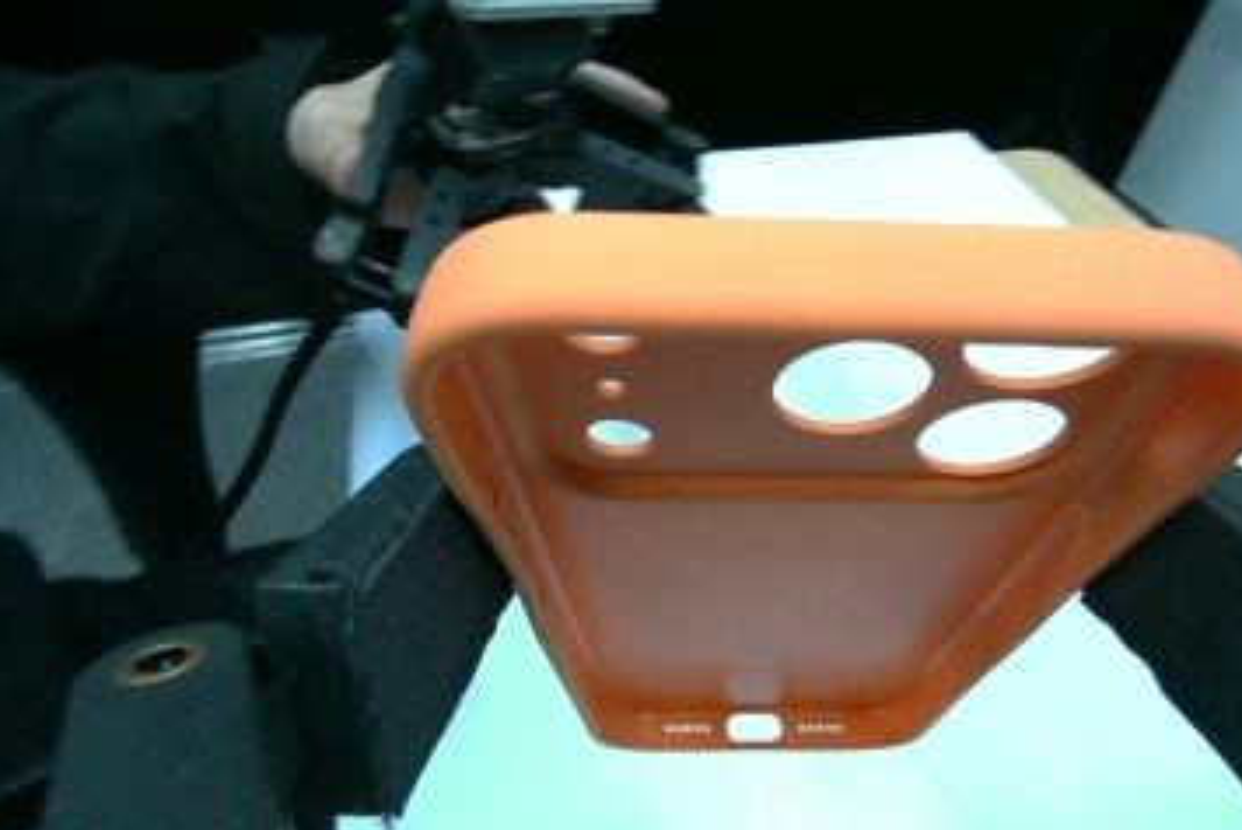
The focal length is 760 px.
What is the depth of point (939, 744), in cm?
28.7
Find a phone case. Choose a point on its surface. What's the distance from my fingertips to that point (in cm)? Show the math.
Where the fingertips would meet: pixel (789, 477), depth ≈ 11.2 cm
Phone case: pixel (813, 527), depth ≈ 8.9 cm
Forward = object depth − fingertip depth = 8.9 − 11.2 = -2.3 cm
Right of the fingertips ≈ 0.1 cm
Down from the fingertips ≈ 0.4 cm
Total distance = √(forward² + right² + down²) = √((-2.3)² + 0.1² + 0.4²) = 2.3 cm
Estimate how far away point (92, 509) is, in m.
1.133
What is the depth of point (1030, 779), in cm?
28.0
